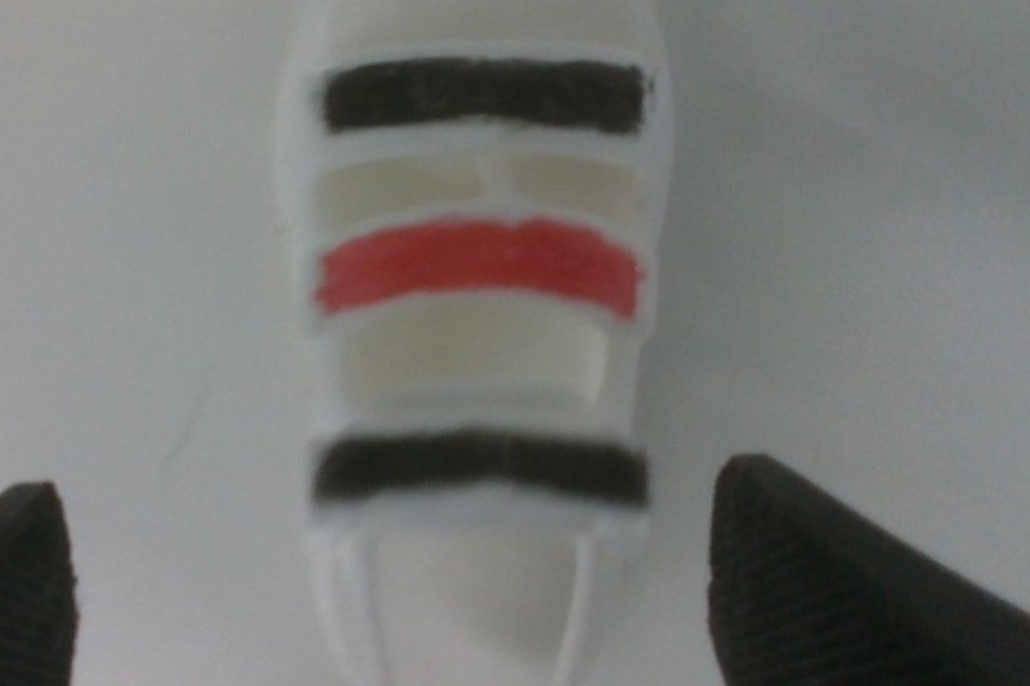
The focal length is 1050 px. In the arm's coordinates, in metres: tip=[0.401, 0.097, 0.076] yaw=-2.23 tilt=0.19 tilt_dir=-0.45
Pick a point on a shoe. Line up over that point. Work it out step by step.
Shoe: pixel (477, 261)
Going straight down, the gripper lands at: (409, 539)
Offset right in the picture ≈ 0.009 m
Offset up in the picture ≈ 0.031 m
Picture right, in the arm's axes = (cos(yaw), sin(yaw)) = (cos(-2.23), sin(-2.23)) = (-0.612, -0.790)
Picture up, in the arm's axes = (-sin(yaw), cos(yaw)) = (0.790, -0.612)
Move = offset right × picture right + offset up × picture up = 0.009 × (-0.612, -0.790) + 0.031 × (0.790, -0.612) = (0.019, -0.026) m
Target = tip + move = (0.401, 0.097) + (0.019, -0.026) = (0.420, 0.071) m
Length of the move = √(0.019² + (-0.026)²) = 0.032 m
Lined up before moving (within 0.02 m)? 0.032 ≥ 0.02, so no
